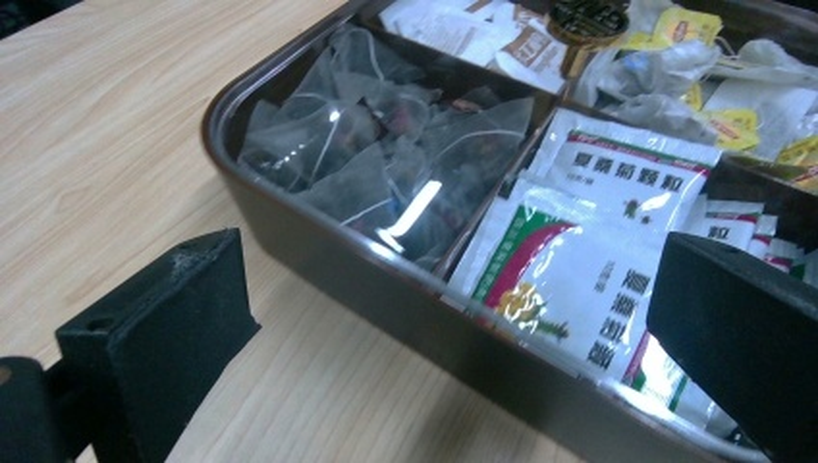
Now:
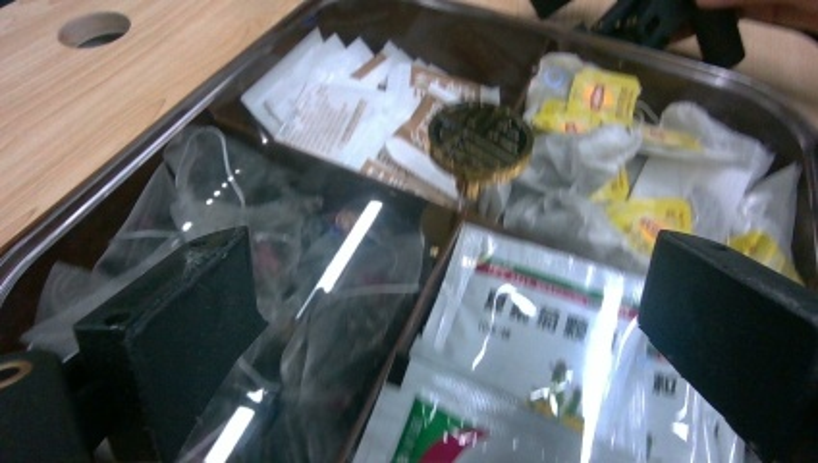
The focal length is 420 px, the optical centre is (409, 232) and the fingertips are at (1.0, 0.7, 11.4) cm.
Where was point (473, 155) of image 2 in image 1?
[582, 28]
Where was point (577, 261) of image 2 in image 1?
[654, 134]
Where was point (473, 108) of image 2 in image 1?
[583, 1]
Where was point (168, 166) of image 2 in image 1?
[332, 49]
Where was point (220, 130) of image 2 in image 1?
[369, 30]
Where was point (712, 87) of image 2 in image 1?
[790, 23]
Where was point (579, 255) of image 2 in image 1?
[655, 131]
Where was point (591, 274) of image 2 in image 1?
[664, 143]
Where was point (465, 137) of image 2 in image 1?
[577, 18]
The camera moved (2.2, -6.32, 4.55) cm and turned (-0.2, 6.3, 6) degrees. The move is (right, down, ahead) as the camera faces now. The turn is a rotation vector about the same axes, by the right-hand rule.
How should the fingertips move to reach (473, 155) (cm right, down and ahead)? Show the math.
In image 1: (582, 28)
Lens distortion: small
Without the rotation = (582, 28) rotated by (0.2, -6.3, -6) degrees = (509, 19)
Disparity in y = 19 - 155 = -136 px
Pixels from centre = 19 - 232 = -213 px
Depth = (focal length × move down - pixels from centre × move ahead) / disparity = (420 × (-6.32) - (-213) × 4.55) / (-136) = (-2654.4 - (-969.15)) / (-136) = -1685.25 / (-136) = 12.4 cm
Right of the camera = (x - centre x) × depth / focal length = (473 - 409) × 12.4 / 420 = 1.9 cm
Down from the camera = (y - centre y) × depth / focal length = (155 - 232) × 12.4 / 420 = -2.3 cm
From the fingertips = (right, down, depth) - fingertips = (1.9, -2.3, 12.4) - (1.0, 0.7, 11.4) = (0.9, -3.0, 1.0) cm
Between the fingers? no
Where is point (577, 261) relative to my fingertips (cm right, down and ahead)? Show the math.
In image 1: (654, 134)
Lens distortion: small
Without the rotation = (654, 134) rotated by (0.2, -6.3, -6) degrees = (585, 116)
Disparity in y = 116 - 261 = -145 px
Pixels from centre = 116 - 232 = -116 px
Depth = (focal length × move down - pixels from centre × move ahead) / disparity = (420 × (-6.32) - (-116) × 4.55) / (-145) = (-2654.4 - (-527.8)) / (-145) = -2126.6 / (-145) = 14.7 cm
Right of the camera = (x - centre x) × depth / focal length = (577 - 409) × 14.7 / 420 = 5.9 cm
Down from the camera = (y - centre y) × depth / focal length = (261 - 232) × 14.7 / 420 = 1.0 cm
From the fingertips = (right, down, depth) - fingertips = (5.9, 1.0, 14.7) - (1.0, 0.7, 11.4) = (4.9, 0.3, 3.3) cm
Between the fingers? no
